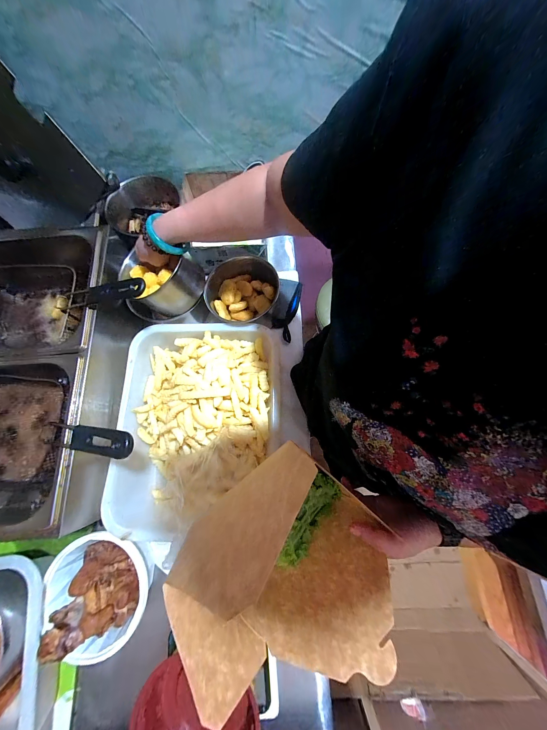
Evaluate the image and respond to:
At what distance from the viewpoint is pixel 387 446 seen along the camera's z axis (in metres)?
0.221

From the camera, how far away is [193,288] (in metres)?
0.493

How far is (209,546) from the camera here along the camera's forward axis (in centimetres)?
21.0

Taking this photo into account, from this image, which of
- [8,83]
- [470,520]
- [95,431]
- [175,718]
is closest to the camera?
[470,520]

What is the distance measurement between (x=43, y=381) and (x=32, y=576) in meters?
0.367

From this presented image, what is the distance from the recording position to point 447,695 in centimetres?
79.4

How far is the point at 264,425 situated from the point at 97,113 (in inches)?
27.87

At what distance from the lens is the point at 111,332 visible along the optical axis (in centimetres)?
55.6

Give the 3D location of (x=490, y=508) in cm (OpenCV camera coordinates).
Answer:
(16.6, 11.0, 18.4)

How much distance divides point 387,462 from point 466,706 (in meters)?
1.245

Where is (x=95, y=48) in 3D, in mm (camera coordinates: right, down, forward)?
(-307, -546, 414)

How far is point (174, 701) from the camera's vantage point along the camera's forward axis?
391 mm

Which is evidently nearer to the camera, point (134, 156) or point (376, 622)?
point (376, 622)

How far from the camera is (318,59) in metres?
0.419

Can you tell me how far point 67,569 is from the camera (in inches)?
15.95

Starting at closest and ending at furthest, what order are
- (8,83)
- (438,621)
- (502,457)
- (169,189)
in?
(502,457) → (8,83) → (169,189) → (438,621)

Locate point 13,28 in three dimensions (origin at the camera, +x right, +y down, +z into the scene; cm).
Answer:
(-41.6, -53.7, 38.3)

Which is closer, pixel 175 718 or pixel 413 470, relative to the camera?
pixel 413 470

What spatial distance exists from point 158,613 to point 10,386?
1.793 feet

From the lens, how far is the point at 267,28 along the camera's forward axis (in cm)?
38.3

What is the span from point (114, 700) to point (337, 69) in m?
1.146

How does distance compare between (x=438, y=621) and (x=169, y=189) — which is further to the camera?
(x=438, y=621)

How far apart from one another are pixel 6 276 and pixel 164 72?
0.532 metres
